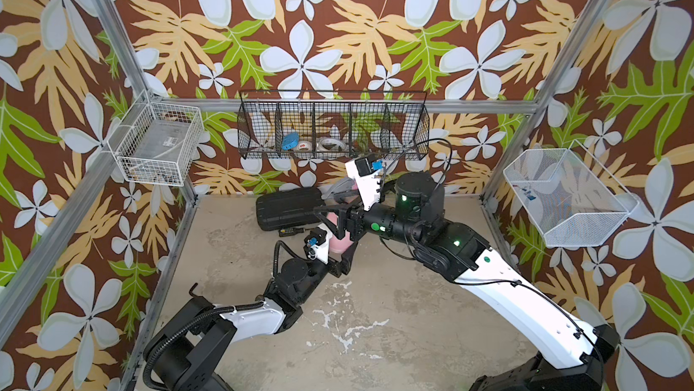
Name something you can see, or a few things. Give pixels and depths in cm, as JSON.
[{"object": "pink grey spray nozzle", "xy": [343, 190], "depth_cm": 65.0}, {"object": "pink spray bottle", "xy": [336, 245], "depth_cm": 75.1}, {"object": "white tape roll in basket", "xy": [328, 144], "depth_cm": 100.7}, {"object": "blue round item in basket", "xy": [289, 141], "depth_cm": 97.0}, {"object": "black plastic case", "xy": [288, 208], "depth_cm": 111.6}, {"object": "black yellow screwdriver", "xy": [284, 231], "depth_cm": 109.3}]
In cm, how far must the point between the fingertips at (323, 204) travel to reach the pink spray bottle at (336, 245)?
16.3
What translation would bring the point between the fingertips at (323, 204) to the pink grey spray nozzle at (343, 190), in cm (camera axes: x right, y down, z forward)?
4.1, -3.1, 3.1
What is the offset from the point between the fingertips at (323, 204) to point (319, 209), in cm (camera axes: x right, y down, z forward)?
-0.9, 1.3, -4.2
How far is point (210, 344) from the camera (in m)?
0.457
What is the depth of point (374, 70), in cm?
88.4
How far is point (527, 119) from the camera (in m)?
0.986
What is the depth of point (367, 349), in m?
0.863
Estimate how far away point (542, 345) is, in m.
0.432
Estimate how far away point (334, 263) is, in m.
0.718
